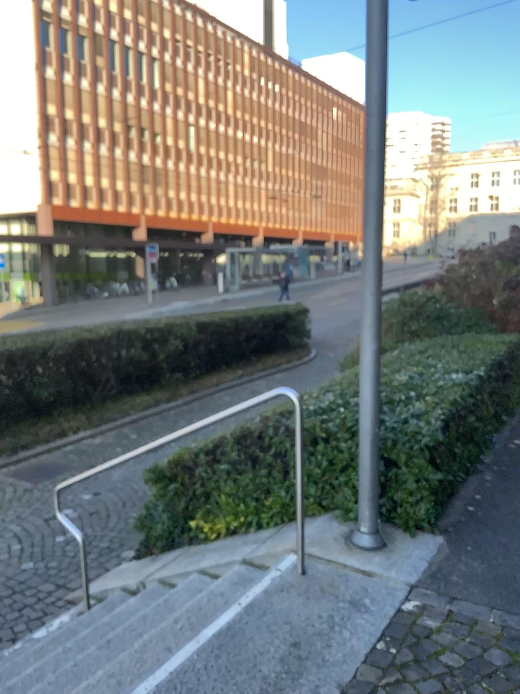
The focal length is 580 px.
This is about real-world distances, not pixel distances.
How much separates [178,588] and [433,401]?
2.14 metres

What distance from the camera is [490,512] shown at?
376 cm

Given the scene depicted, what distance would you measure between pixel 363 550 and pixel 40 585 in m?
2.69

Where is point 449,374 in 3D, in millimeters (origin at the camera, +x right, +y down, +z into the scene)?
(1578, 287, 4824)

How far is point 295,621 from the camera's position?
2639 millimetres

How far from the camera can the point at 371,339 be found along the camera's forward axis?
3307 mm

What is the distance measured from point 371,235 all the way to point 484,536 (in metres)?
1.88

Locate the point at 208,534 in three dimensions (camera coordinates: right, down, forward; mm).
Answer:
(-374, 1444, 4328)

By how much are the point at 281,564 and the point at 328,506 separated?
0.78 meters

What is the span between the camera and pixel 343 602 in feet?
9.16

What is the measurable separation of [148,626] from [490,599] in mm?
1695

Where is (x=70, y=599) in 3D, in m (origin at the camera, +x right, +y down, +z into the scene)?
(-1.45, 2.00, 4.50)

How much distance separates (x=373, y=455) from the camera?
3352 mm

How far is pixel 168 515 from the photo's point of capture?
4660 mm

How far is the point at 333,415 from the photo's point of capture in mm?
3959

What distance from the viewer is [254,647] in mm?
2453

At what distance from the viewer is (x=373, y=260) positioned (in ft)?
10.5

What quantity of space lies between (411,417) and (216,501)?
1.55 m
